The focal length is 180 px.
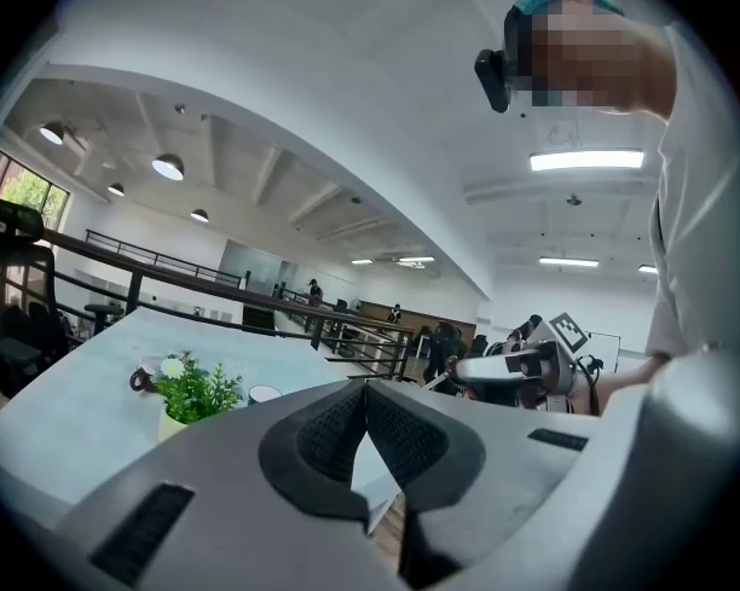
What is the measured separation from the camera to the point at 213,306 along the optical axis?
4.629 meters

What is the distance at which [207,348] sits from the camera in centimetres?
58.0

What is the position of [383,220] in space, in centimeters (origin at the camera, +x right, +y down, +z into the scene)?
(36.8, -195.2, 453.3)

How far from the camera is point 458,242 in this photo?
275.0 cm

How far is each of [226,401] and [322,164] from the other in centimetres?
167.9

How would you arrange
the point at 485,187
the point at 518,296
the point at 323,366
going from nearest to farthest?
the point at 323,366 → the point at 485,187 → the point at 518,296

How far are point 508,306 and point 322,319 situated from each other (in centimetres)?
486.6

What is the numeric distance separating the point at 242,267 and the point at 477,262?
23.051 ft

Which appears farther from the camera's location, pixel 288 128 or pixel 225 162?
pixel 225 162

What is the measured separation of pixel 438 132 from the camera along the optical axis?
194.4 cm

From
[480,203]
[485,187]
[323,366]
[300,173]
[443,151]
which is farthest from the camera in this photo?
[300,173]

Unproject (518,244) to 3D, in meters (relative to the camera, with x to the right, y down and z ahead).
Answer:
(3.497, -1.172, 3.561)

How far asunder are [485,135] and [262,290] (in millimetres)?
7354

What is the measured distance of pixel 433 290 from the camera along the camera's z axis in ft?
17.854

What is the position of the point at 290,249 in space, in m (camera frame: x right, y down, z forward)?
(-2.825, -1.639, 6.091)

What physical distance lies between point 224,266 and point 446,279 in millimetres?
7322

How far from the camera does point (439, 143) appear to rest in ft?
6.903

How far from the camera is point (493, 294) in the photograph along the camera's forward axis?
175.20 inches

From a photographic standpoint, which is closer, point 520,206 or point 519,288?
point 520,206

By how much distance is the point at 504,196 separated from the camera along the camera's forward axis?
95.14 inches

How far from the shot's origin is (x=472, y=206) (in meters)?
3.009

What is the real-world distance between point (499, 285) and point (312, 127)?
5.285m

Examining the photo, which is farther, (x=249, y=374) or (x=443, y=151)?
(x=443, y=151)
